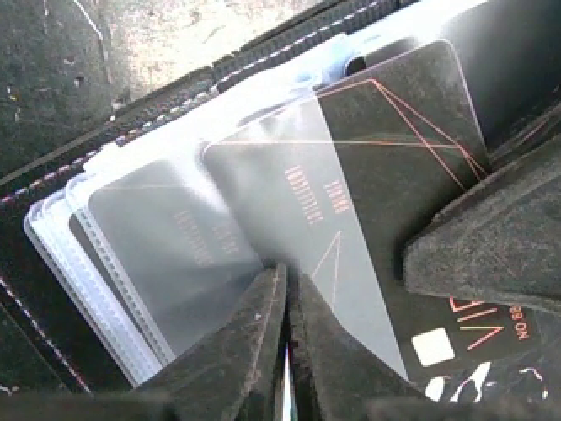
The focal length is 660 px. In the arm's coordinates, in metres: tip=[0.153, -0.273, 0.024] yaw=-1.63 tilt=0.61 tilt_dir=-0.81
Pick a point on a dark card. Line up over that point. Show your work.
Dark card: at (415, 150)
Spot straight below the gripper: (266, 265)
Error right in the image ≈ 0.026 m
Error up in the image ≈ 0.031 m
Image right, in the arm's axes = (cos(yaw), sin(yaw)) = (cos(-1.63), sin(-1.63)) = (-0.059, -0.998)
Image up, in the arm's axes = (-sin(yaw), cos(yaw)) = (0.998, -0.059)
Move = error right × image right + error up × image up = 0.026 × (-0.059, -0.998) + 0.031 × (0.998, -0.059) = (0.029, -0.028) m
Goal = tip + move = (0.153, -0.273) + (0.029, -0.028) = (0.182, -0.301) m
Length of the move = √(0.029² + (-0.028)²) = 0.040 m
Already lined up (within 0.02 m)? 0.040 ≥ 0.02, so no
